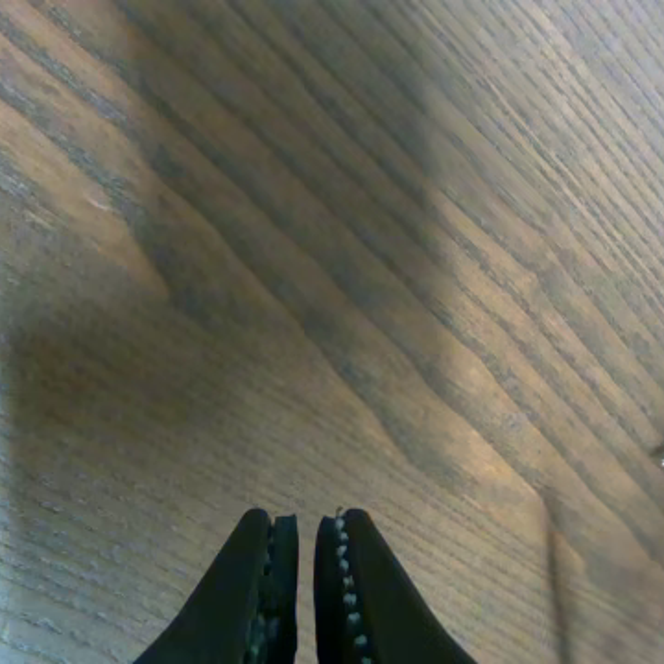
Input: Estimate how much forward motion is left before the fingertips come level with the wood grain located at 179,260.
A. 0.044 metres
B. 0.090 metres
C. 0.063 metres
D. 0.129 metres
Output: C.
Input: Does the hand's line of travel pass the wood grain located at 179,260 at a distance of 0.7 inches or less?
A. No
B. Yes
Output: A.
